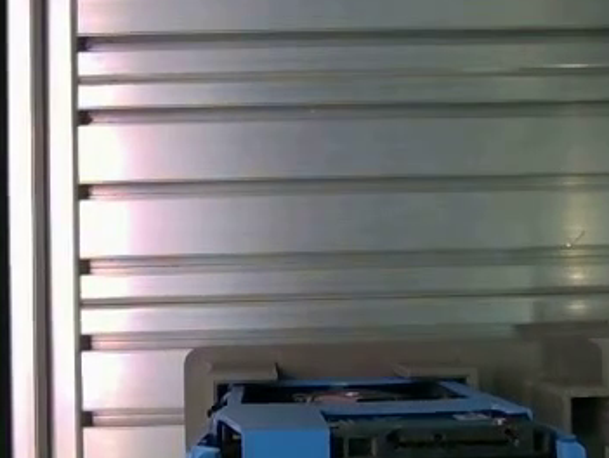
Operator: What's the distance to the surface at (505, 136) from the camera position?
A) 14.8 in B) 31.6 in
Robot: A
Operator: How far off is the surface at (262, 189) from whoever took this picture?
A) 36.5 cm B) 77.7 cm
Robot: A
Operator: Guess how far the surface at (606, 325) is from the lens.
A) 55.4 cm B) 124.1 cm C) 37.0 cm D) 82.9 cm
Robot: C
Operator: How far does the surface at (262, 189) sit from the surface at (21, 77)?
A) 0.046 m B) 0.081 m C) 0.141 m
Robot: C
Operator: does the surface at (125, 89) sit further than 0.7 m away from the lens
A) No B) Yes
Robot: A
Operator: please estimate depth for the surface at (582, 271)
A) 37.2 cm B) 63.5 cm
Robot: A
